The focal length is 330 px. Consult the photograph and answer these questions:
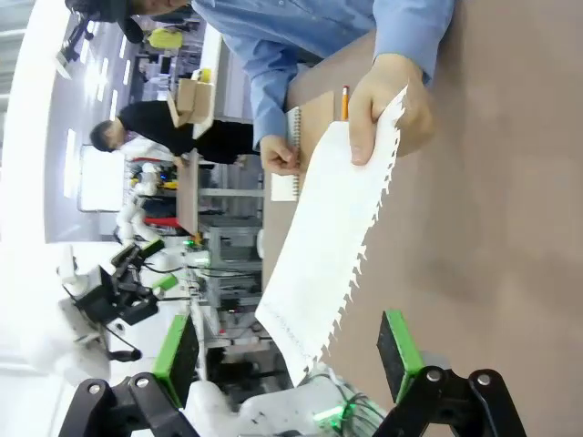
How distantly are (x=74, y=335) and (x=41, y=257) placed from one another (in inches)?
131.84

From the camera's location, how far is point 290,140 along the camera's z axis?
0.72 m

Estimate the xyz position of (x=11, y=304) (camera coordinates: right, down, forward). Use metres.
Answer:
(-2.473, 0.690, 2.103)

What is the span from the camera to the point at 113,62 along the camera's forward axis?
441.8 centimetres

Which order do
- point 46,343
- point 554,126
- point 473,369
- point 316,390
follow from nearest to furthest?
point 554,126 < point 473,369 < point 46,343 < point 316,390

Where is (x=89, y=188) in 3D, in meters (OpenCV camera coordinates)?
(-2.591, -0.483, 3.694)

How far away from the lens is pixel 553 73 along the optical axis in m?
0.21

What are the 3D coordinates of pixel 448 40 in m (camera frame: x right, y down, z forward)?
(0.192, -0.227, 0.327)

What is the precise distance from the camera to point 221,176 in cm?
405.8

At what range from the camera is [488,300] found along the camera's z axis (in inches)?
11.69

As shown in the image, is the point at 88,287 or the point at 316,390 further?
the point at 316,390

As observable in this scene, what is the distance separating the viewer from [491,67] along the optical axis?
280 mm

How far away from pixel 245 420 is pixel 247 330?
2.33 m

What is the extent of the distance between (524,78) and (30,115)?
4.12 metres

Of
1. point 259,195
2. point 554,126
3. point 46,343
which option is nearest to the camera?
point 554,126

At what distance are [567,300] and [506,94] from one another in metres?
0.21

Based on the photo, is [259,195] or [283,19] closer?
[283,19]

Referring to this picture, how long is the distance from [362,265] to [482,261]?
21.5 centimetres

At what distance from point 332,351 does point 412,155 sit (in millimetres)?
375

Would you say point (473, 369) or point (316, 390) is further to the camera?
point (316, 390)

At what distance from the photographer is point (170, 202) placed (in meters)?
3.42

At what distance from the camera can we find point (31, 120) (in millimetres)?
2714

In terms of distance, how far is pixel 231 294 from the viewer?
254.8 centimetres
